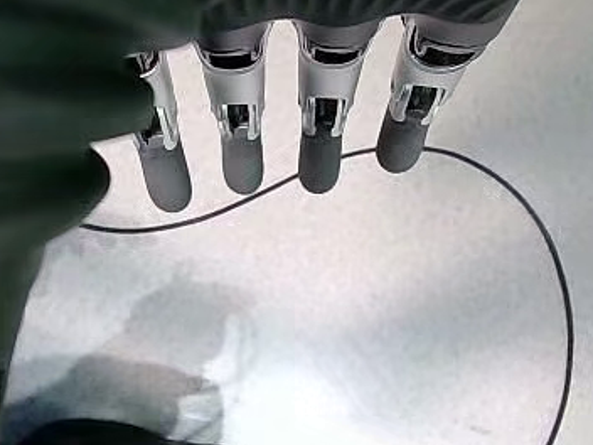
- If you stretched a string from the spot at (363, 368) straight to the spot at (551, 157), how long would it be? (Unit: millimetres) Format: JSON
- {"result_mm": 306}
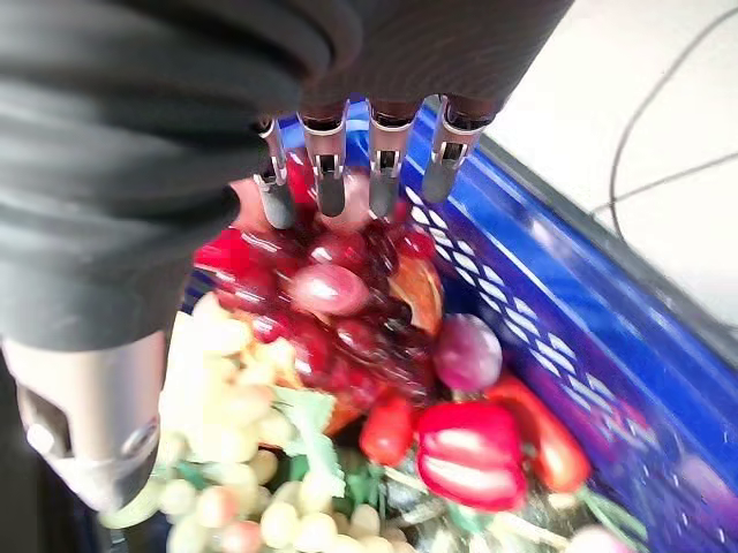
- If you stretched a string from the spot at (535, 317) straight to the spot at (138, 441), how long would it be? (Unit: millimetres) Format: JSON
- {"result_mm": 242}
